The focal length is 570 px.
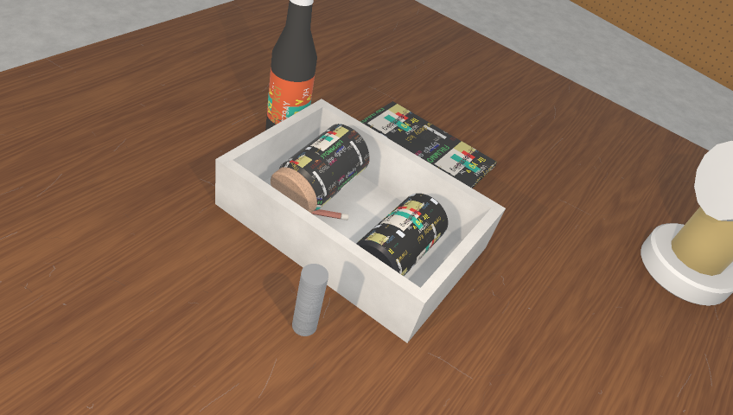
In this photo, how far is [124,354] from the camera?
55.9cm

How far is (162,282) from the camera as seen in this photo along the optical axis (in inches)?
24.66

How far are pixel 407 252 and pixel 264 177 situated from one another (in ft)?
0.77

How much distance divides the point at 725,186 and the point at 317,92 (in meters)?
0.60

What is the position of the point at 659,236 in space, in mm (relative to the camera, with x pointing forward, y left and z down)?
(795, -411, 41)

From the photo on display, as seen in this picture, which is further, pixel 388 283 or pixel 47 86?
pixel 47 86

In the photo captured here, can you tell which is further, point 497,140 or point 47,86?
point 497,140

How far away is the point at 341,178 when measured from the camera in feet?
2.33

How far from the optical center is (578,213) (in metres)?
0.85

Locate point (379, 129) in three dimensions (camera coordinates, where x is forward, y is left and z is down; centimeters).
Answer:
(89.2, -2.0, -12.3)

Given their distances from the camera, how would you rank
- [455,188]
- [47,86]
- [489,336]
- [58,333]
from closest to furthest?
[58,333]
[489,336]
[455,188]
[47,86]

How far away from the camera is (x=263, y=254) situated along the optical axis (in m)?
0.68

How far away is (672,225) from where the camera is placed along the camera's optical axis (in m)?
0.82

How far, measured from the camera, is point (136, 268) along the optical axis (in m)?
0.63

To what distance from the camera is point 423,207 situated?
692 mm

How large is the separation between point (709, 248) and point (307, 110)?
557mm

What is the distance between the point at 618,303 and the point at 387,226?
32.8 centimetres
